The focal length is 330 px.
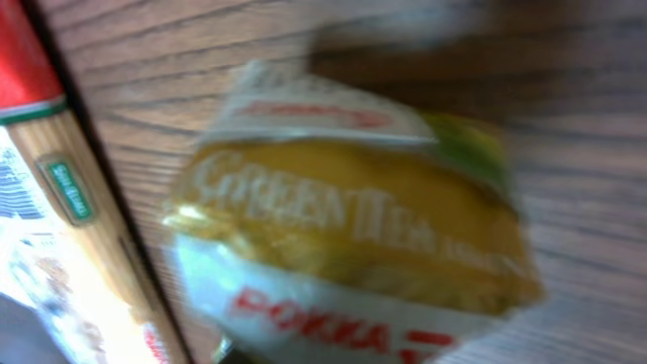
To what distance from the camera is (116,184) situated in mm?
151

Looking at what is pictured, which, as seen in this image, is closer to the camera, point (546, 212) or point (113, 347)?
point (546, 212)

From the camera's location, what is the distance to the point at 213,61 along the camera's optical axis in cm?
9.9

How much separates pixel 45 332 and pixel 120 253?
0.27 m

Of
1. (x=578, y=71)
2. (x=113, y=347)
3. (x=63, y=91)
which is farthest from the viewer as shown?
(x=113, y=347)

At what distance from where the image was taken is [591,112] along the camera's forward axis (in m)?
0.07

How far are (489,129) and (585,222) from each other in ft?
0.11

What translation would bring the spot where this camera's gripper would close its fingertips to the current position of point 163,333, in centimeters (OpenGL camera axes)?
(-9.2, -5.4, -9.5)

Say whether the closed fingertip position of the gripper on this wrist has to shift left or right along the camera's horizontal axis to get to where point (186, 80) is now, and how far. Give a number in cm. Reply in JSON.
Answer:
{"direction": "left", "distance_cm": 4.4}

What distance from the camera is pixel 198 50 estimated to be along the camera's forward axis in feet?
0.33

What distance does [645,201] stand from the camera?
7.5cm

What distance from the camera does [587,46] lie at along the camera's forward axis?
0.215 feet

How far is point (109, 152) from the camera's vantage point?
0.462 feet

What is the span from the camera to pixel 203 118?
0.368 ft

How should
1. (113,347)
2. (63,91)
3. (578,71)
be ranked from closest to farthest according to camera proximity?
(578,71), (63,91), (113,347)

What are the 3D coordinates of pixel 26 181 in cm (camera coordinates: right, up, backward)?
(-11.1, 0.0, -12.2)

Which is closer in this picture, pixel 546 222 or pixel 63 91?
pixel 546 222

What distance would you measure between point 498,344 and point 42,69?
7.38 inches

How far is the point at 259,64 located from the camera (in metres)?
0.09

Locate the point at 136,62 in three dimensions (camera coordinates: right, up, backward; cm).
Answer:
(-6.3, 4.0, -11.1)

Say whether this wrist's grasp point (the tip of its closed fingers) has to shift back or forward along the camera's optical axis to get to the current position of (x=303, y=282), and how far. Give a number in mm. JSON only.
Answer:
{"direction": "back", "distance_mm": 45}

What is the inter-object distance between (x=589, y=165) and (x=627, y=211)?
0.050ft

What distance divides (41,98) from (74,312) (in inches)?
4.41

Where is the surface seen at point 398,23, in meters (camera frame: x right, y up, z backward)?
(0.018, 0.037, -0.076)

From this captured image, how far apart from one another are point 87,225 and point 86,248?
0.038ft

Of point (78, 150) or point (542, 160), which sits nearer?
point (542, 160)

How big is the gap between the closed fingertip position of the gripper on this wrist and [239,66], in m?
0.07
